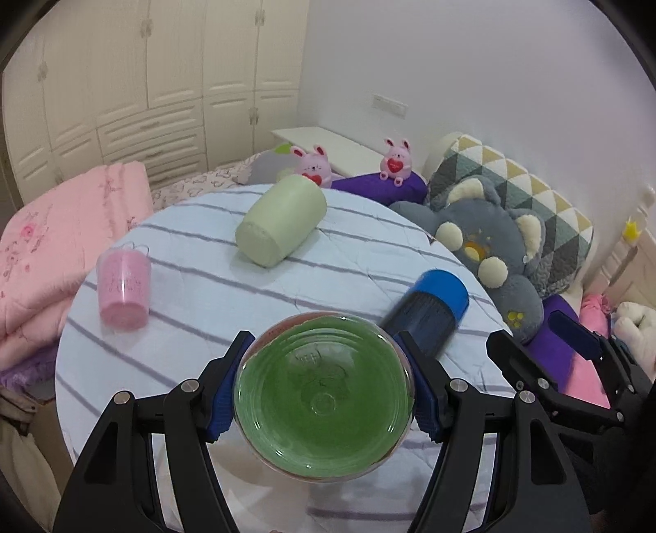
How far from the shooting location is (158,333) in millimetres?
207

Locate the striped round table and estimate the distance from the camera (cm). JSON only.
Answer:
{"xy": [204, 294], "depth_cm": 24.8}

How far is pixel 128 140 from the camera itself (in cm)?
114.8

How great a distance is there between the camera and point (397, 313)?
197 mm

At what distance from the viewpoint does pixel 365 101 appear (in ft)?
4.075

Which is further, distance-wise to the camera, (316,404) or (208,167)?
(208,167)

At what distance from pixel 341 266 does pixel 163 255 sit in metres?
0.228

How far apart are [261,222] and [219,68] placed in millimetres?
1755

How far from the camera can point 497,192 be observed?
0.684m

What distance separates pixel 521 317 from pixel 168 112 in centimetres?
209.1

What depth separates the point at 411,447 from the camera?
6.32 inches

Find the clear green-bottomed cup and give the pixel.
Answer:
[323, 414]

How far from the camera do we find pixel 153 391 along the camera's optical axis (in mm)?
166

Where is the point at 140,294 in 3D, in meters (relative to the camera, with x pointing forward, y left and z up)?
(0.198, 0.176, -0.024)

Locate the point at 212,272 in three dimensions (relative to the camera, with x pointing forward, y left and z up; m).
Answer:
(0.271, 0.126, -0.003)

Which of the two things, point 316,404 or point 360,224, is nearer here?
point 316,404

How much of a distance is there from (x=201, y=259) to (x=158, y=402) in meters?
0.242

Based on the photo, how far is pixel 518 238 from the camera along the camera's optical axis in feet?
1.921

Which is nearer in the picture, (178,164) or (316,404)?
(316,404)

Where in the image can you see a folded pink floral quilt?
[49, 245]
